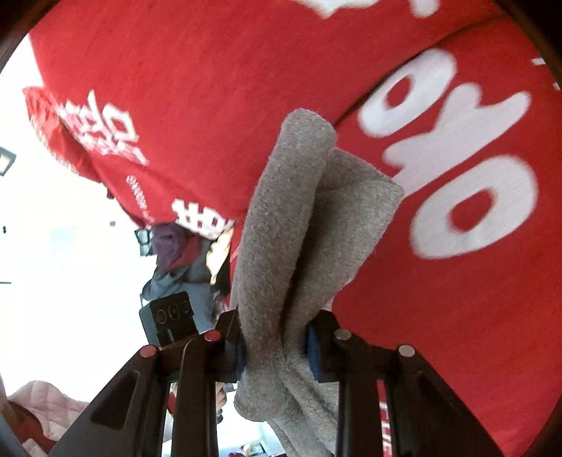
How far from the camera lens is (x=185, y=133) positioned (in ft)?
0.86

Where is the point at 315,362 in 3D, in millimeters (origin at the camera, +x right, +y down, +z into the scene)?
(15, 46, 70)

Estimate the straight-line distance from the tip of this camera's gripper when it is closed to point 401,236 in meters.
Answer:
0.13

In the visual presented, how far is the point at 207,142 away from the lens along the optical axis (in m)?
0.28

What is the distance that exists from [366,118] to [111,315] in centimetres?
319.2

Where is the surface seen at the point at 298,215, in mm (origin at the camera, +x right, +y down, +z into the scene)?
(8, -9, 79)

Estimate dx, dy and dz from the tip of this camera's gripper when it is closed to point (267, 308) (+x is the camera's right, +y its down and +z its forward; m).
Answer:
(-0.005, -0.009, -0.046)

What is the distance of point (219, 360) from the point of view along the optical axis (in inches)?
2.69

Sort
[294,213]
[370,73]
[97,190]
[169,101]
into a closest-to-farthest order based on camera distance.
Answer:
[294,213] < [370,73] < [169,101] < [97,190]

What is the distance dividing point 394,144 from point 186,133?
0.27 metres

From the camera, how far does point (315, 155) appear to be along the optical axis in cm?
7.6

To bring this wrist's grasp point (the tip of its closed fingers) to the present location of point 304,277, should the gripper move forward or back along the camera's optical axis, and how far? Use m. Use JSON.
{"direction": "back", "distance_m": 0.039}

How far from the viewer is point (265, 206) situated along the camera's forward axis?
0.08 m

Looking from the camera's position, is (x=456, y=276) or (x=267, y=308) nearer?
(x=267, y=308)

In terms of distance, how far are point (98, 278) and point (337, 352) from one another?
10.584 ft

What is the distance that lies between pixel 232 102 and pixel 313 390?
260 millimetres

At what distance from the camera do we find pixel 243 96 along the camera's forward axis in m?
0.19

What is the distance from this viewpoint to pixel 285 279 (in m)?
0.08

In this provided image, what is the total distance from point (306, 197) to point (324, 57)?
0.15 m

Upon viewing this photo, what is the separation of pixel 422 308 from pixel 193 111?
0.32 meters

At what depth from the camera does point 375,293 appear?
0.20 metres

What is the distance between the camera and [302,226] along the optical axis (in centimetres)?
8.1

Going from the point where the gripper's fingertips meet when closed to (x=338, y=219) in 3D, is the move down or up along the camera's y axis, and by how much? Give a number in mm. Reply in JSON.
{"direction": "up", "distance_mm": 45}

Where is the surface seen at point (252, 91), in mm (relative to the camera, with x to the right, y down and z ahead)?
(-24, -150, 181)

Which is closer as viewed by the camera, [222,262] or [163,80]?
[163,80]

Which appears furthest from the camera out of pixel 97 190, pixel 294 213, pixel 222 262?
pixel 97 190

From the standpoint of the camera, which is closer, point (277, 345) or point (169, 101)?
point (277, 345)
